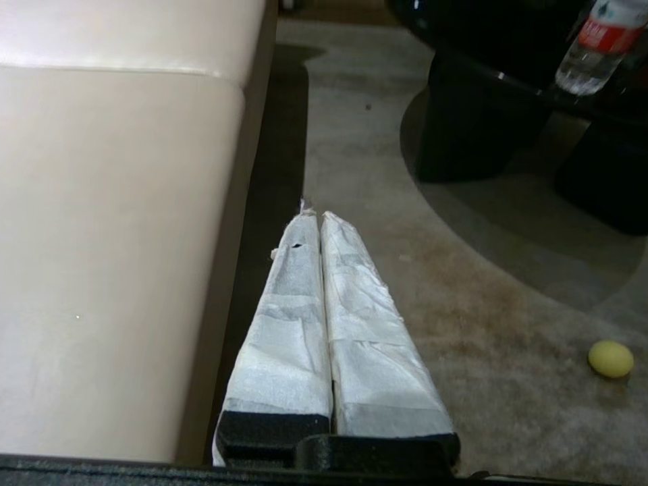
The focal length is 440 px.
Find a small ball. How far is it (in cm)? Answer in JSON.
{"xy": [610, 356], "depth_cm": 79.6}
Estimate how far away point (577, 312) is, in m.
0.92
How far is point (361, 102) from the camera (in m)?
1.39
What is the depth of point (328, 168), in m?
1.18
